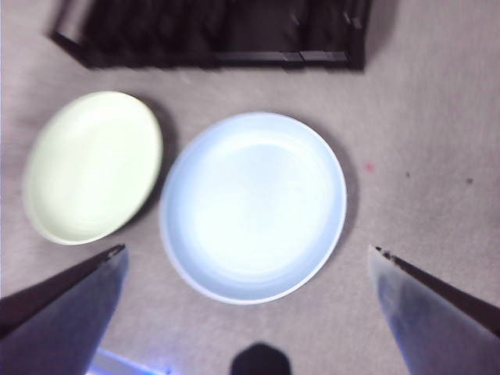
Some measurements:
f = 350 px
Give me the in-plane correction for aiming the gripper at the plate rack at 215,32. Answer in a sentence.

Translate 5.1 centimeters to the left and 9.2 centimeters up.

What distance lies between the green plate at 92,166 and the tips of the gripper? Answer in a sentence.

Distance is 40.0 centimeters.

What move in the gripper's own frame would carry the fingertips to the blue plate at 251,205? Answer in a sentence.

The TCP reaches the blue plate at 251,205 after a tool-frame translation of 0.4 centimeters to the left, 8.5 centimeters down and 23.5 centimeters forward.

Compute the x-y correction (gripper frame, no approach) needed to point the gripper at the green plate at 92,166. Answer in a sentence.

To center the green plate at 92,166 on the tool axis, the gripper moves 21.5 centimeters to the left and 7.1 centimeters down.

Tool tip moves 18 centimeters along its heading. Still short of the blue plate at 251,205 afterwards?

yep

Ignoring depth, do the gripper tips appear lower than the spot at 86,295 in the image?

Nope.

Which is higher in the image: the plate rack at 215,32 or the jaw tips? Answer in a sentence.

In the image, the plate rack at 215,32 appears higher than the jaw tips.

